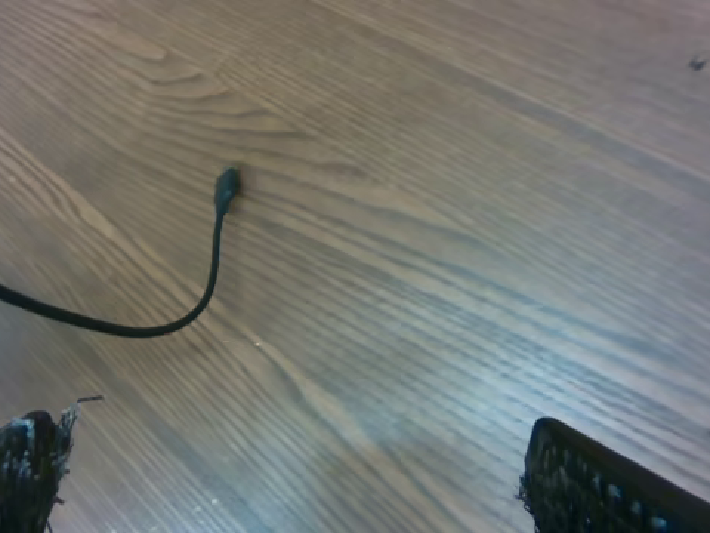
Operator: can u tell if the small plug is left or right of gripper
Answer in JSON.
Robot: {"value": "left"}
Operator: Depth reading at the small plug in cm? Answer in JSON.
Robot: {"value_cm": 31.4}
